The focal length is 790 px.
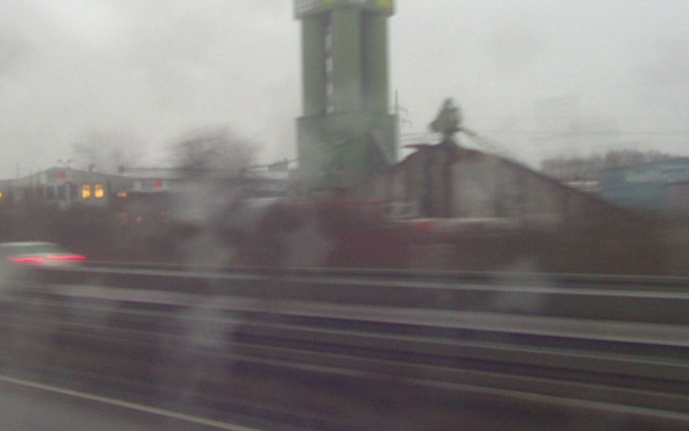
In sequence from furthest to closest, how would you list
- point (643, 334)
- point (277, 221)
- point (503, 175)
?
point (503, 175), point (277, 221), point (643, 334)

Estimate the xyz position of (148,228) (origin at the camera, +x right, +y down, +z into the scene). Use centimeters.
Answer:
(-1016, 62, 3978)

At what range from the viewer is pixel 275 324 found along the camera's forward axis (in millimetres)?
7505

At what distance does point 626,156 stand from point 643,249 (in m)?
2.94

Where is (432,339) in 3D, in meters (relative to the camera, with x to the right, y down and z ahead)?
(0.75, 1.04, 6.94)

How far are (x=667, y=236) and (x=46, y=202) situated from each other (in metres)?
38.7

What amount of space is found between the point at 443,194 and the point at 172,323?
6902 centimetres

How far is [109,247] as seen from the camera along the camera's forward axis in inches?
1535

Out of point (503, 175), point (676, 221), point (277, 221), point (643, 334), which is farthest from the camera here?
point (503, 175)

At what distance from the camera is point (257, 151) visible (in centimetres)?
3550

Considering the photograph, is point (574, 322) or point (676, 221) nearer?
point (574, 322)

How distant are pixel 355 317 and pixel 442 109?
69800 millimetres

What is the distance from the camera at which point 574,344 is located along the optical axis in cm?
646

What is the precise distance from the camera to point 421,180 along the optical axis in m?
74.9

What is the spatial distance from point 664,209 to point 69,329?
62.1 feet

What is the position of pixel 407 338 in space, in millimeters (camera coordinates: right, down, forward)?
(496, 973, 6482)

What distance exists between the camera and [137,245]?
3468 cm

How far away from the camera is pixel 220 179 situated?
35323 mm

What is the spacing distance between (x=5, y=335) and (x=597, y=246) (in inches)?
620

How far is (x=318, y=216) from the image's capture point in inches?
1205

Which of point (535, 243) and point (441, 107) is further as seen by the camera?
point (441, 107)

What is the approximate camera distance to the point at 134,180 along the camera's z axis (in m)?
41.0

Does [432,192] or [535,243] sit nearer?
[535,243]
